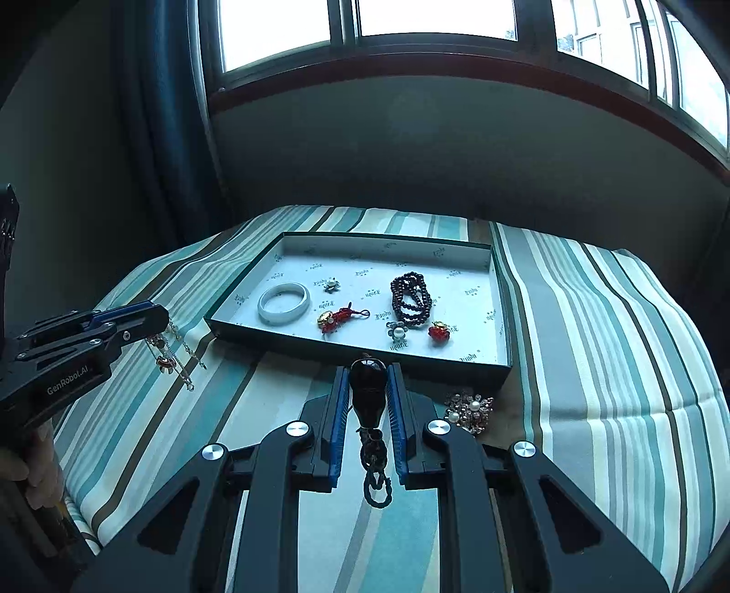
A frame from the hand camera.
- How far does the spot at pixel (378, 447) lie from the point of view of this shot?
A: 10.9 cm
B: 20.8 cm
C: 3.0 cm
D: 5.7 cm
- A
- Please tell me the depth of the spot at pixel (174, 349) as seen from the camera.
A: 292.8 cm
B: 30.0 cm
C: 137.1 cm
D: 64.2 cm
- B
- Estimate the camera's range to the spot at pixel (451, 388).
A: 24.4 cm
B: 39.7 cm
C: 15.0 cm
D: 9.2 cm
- A
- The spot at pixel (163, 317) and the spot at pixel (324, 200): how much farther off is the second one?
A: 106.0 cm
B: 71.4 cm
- B
